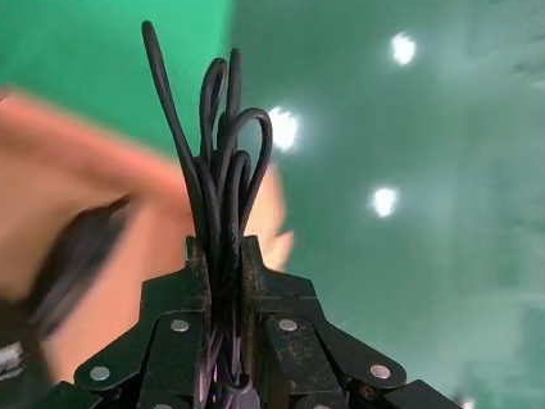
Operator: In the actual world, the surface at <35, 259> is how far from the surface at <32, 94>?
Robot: They're about 10.3 cm apart.
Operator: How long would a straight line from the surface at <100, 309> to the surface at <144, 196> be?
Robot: I'd say 8.2 cm.
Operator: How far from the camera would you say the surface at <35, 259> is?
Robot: Around 31.6 cm.
